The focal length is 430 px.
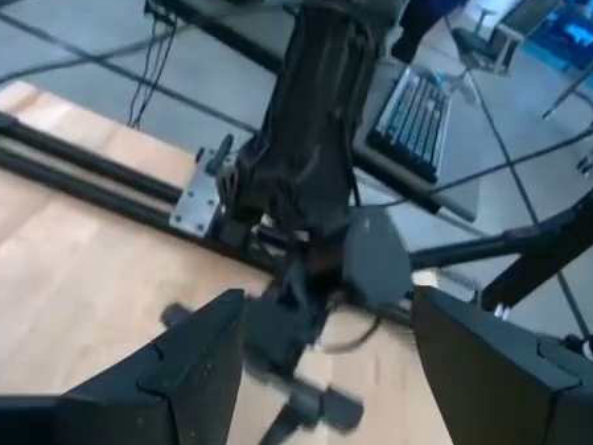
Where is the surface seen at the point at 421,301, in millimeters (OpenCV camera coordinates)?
(29, 19, 100)

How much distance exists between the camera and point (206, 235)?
56.1cm

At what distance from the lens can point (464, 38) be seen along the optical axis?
12.508 ft

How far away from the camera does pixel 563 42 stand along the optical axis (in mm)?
4796

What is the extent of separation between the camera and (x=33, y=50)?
2096 mm

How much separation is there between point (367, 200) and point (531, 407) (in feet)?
2.482

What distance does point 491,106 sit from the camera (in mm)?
4106

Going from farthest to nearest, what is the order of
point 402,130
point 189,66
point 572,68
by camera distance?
point 572,68
point 189,66
point 402,130

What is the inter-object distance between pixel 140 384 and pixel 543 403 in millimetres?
57

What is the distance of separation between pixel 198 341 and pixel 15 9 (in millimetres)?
2907

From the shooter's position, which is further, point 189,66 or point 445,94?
point 189,66

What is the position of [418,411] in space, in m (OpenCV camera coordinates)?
(0.152, 0.236, 0.535)

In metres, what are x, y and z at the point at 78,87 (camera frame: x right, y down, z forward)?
(-1.061, -0.656, 2.050)

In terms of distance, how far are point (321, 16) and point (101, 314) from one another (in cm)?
36.4

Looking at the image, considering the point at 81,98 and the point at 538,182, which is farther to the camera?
the point at 538,182

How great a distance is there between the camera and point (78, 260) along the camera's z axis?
1.579 ft

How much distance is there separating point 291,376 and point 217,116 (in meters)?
2.219

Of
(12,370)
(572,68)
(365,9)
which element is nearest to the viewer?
(365,9)

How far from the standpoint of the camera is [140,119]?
6.854 ft

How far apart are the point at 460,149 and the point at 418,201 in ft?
0.724

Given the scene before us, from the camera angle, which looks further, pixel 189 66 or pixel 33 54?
pixel 189 66

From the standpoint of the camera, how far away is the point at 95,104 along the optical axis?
79.49 inches

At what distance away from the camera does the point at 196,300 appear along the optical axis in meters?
0.511
